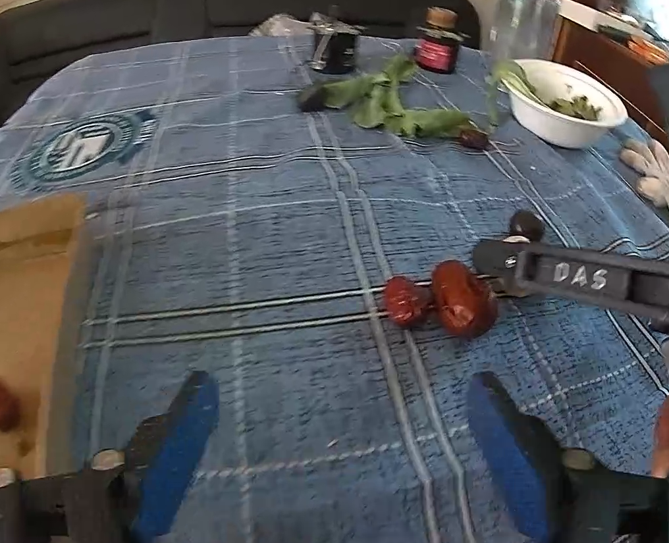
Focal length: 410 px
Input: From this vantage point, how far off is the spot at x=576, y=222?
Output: It's 0.28 m away.
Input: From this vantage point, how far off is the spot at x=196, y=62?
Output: It's 0.48 m away.
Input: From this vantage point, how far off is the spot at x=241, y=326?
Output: It's 0.20 m away.
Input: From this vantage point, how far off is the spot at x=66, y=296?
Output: It's 0.16 m away.
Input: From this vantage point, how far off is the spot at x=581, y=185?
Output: It's 0.31 m away.
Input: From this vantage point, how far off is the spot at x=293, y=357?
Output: It's 0.19 m away.
